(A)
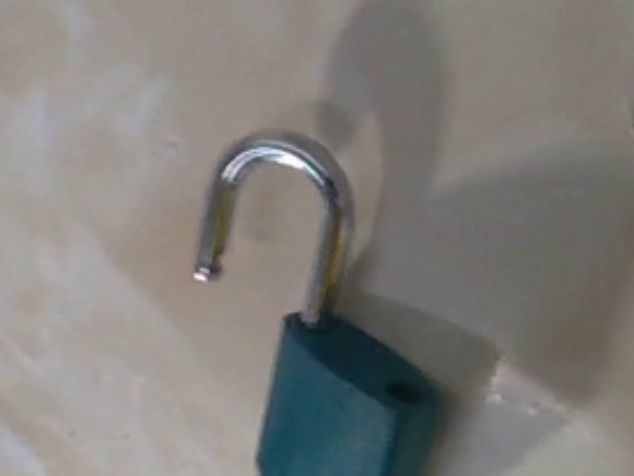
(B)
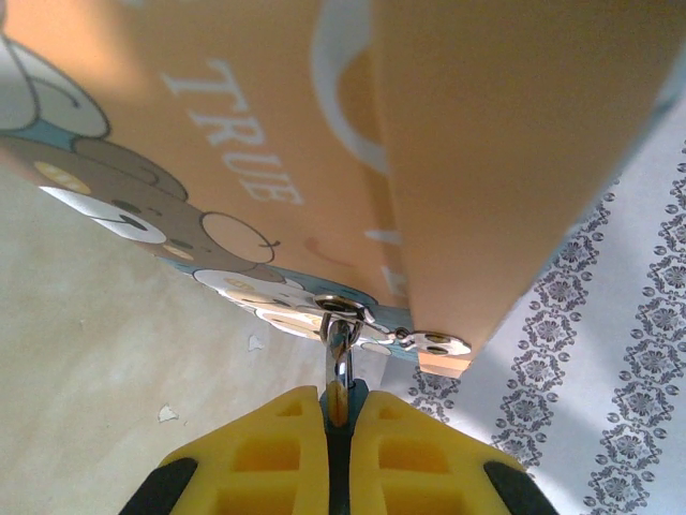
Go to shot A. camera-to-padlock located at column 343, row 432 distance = 4.5 inches
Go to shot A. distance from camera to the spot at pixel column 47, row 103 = 6.2 inches
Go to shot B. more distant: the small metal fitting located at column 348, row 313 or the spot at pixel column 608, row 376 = The spot at pixel column 608, row 376
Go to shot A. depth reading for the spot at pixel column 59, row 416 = 6.9 inches
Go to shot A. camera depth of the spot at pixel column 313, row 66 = 4.7 inches
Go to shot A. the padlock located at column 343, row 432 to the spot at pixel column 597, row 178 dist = 1.7 inches
